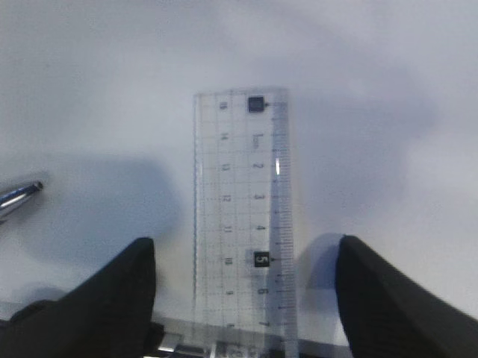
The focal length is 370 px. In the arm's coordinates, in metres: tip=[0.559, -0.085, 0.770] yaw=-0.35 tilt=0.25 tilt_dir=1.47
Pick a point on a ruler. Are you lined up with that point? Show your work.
Ruler: pixel (244, 283)
Where the gripper would land: (246, 261)
Gap right in the image ≈ -0.001 m
Gap up in the image ≈ -0.007 m
Image right, in the arm's axes = (cos(yaw), sin(yaw)) = (cos(-0.35), sin(-0.35)) = (0.939, -0.343)
Image up, in the arm's axes = (-sin(yaw), cos(yaw)) = (0.343, 0.939)
Move = gap right · image right + gap up · image up = -0.001 · (0.939, -0.343) + (-0.007) · (0.343, 0.939) = (-0.003, -0.006) m
Target = tip + move = (0.559, -0.085) + (-0.003, -0.006) = (0.556, -0.091) m
Length of the move = √((-0.003)² + (-0.006)²) = 0.007 m
Lined up (within 0.02 m)? 0.007 < 0.02, so yes
